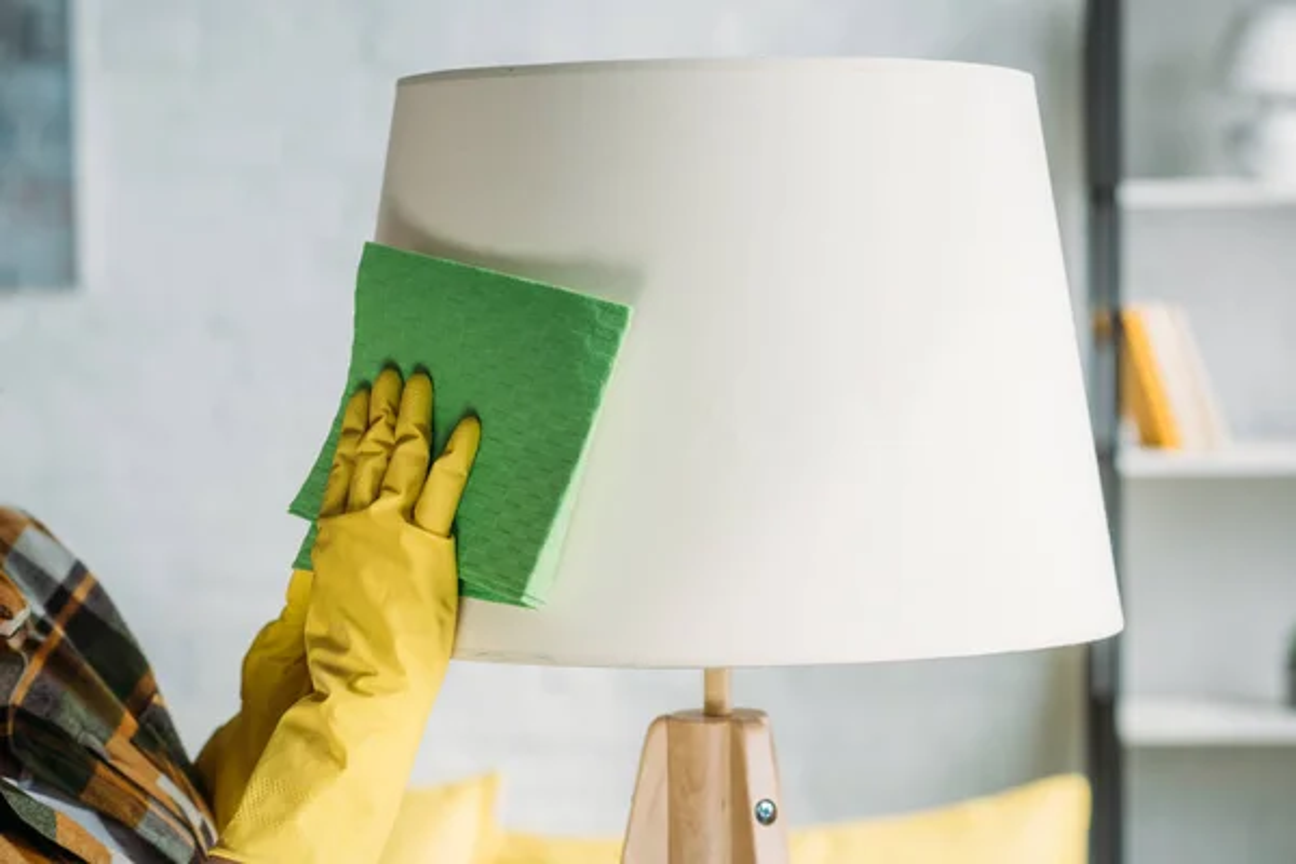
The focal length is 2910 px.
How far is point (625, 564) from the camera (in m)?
1.558
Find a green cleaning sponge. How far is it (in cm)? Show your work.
Location: (497, 383)
Opposite edges: (446, 262), (541, 603)
Span in the image = √((541 − 446)² + (603 − 262)²) = 354 px
True span ≈ 19.3 cm
Distance = focal length × true span / span in the image = 2910 × 19.3 / 354 = 158.7 cm
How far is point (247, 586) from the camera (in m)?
3.368
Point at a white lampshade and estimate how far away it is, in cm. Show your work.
Location: (785, 353)
Opposite edges: (519, 68), (1057, 644)
Span in the image = √((1057 − 519)² + (644 − 68)²) = 788 px
True span ≈ 42.7 cm
Distance = focal length × true span / span in the image = 2910 × 42.7 / 788 = 157.7 cm
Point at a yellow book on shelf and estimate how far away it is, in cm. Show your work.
Location: (1145, 385)
Opposite edges: (1128, 307), (1161, 446)
Span in the image = √((1161 − 1128)² + (446 − 307)²) = 143 px
True span ≈ 16.8 cm
Distance = focal length × true span / span in the image = 2910 × 16.8 / 143 = 341.9 cm
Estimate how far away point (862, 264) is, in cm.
158.0
